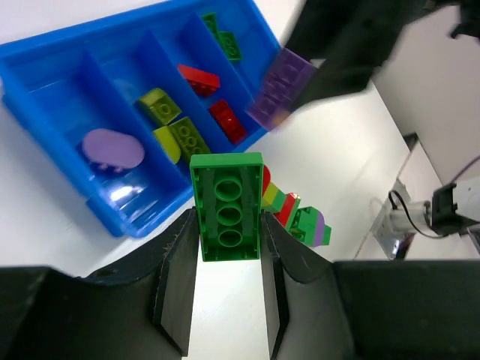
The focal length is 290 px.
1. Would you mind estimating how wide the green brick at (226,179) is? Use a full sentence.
The true width of the green brick at (226,179) is 3.0 centimetres.
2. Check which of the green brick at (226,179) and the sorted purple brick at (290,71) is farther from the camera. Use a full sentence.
Of the green brick at (226,179) and the sorted purple brick at (290,71), the one sitting further away is the sorted purple brick.
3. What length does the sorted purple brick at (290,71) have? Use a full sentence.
Measured end to end, the sorted purple brick at (290,71) is approximately 6.8 centimetres.
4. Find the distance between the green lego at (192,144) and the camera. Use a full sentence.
From the lens, the green lego at (192,144) is about 39.1 centimetres away.
